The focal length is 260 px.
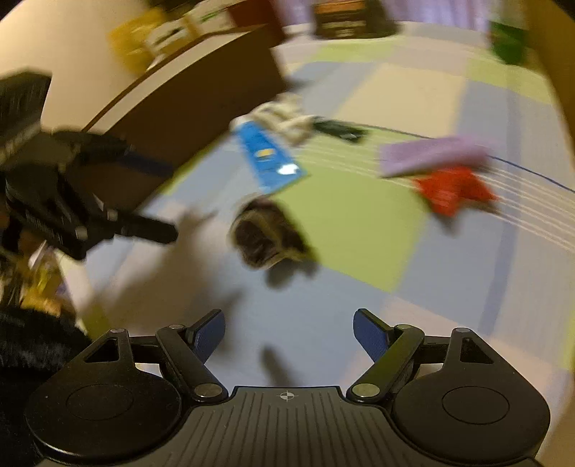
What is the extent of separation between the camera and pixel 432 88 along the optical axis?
276 mm

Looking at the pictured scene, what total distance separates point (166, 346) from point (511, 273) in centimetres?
22.2

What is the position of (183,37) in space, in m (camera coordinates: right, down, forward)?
(-0.499, -1.023, 0.933)

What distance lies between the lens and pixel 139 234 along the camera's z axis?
16.4 cm

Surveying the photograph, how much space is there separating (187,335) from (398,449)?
8.1 centimetres

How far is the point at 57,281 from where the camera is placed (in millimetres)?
635

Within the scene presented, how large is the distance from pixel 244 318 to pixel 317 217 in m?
0.107

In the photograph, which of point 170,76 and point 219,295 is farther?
point 170,76

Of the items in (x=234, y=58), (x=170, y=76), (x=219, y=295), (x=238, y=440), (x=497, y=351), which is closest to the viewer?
(x=238, y=440)

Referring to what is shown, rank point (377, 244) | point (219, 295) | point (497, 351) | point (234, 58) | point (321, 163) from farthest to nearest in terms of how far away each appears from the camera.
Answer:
point (234, 58)
point (321, 163)
point (219, 295)
point (377, 244)
point (497, 351)

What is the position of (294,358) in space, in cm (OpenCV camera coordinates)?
(0.5, 7.9, 18.3)

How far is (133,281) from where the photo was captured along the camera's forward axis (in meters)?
0.280

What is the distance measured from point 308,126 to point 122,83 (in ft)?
5.809

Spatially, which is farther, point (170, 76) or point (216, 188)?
point (170, 76)

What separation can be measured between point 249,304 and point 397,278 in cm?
11.9

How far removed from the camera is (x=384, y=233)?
0.207 m

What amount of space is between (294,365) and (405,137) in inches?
9.69

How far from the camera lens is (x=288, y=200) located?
259mm

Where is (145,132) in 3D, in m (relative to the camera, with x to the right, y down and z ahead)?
(-0.189, -0.156, 0.301)

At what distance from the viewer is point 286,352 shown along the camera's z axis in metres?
0.187

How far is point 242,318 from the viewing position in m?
0.213

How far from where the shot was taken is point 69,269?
0.354 meters

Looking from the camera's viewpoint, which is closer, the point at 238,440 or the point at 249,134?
the point at 238,440
